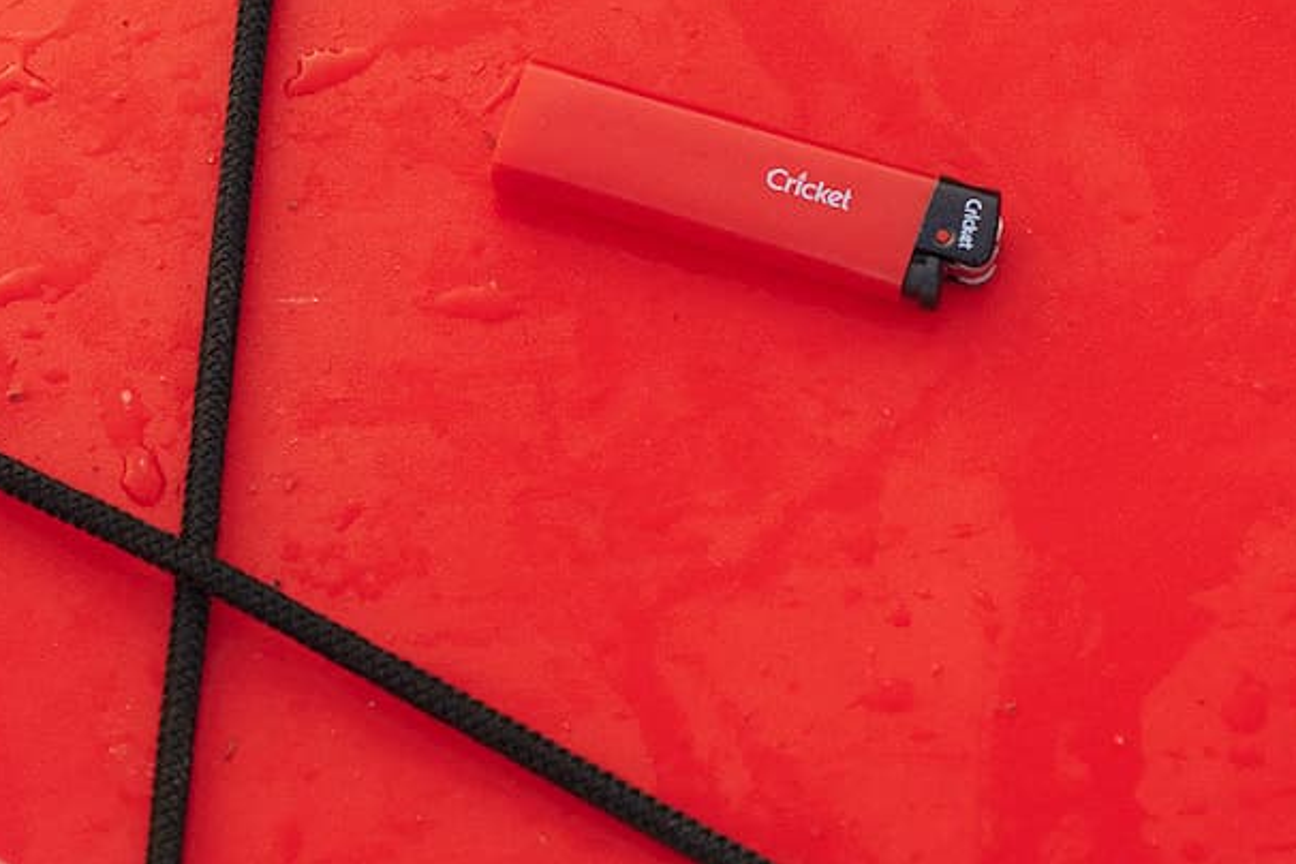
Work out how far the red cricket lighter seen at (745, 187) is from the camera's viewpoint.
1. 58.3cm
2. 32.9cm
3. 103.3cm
1
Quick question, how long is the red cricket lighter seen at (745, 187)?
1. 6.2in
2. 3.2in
2
